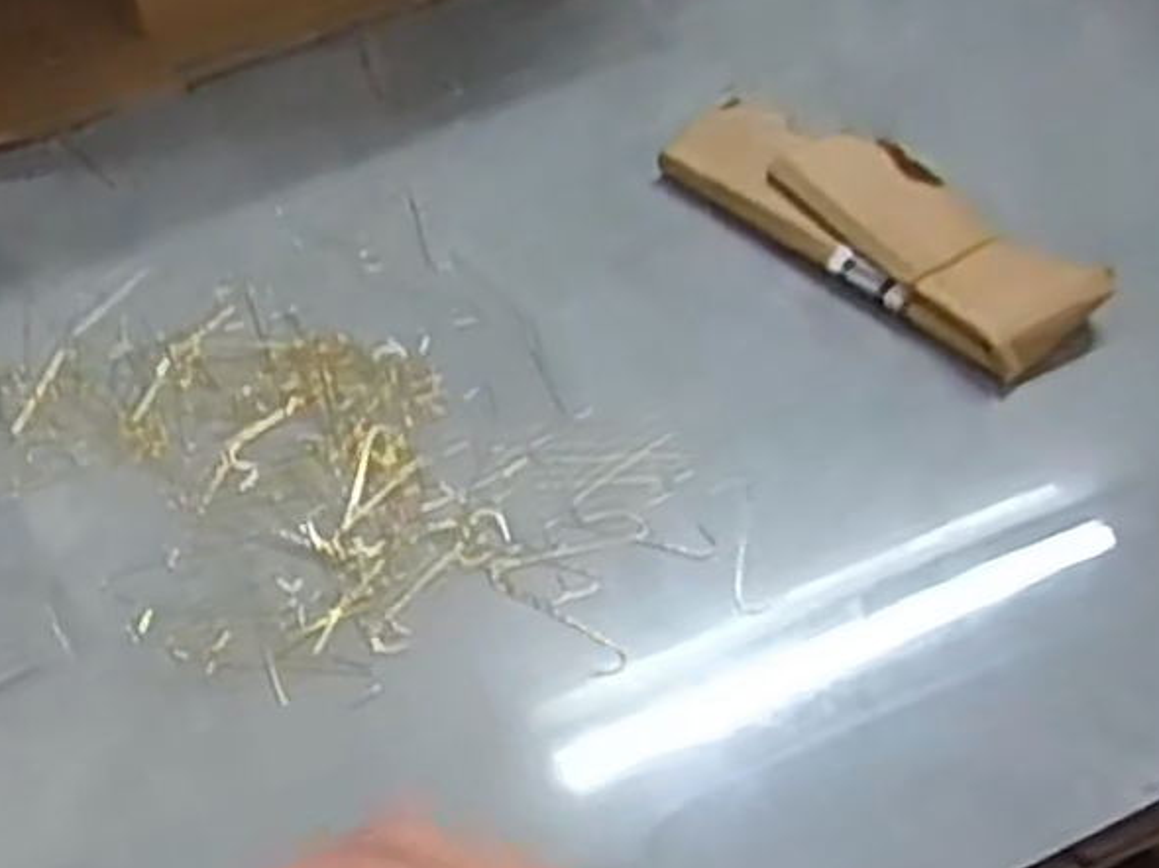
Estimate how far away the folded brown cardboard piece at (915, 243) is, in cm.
63.6
